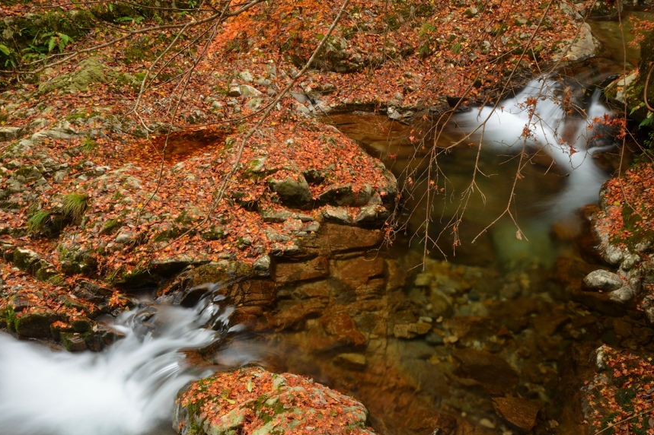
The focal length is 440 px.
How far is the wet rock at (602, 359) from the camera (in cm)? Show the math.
Edges: (602, 344), (601, 371)
Physical size ≈ 37.6 cm
Size in pixels = √((602 - 601)² + (371 - 344)²) = 27 px
Depth = focal length · physical size / size in pixels = 440 · 37.6 / 27 = 612.7 cm
